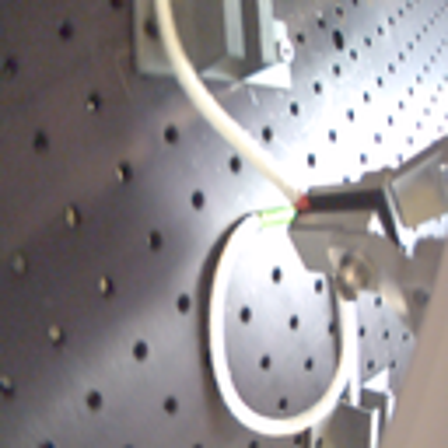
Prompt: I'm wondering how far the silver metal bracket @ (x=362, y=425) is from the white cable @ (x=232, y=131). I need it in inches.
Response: About 6 inches apart.

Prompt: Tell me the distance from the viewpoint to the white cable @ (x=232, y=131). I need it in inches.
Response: 5 inches from the camera.

